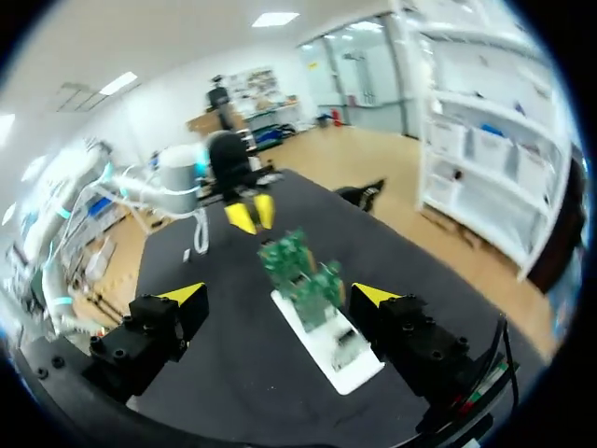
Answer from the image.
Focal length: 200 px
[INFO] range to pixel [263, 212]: 24.5cm
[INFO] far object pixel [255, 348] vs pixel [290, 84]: Pixel [290, 84]
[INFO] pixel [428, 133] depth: 100.4cm
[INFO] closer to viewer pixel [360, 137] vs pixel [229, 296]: Pixel [229, 296]
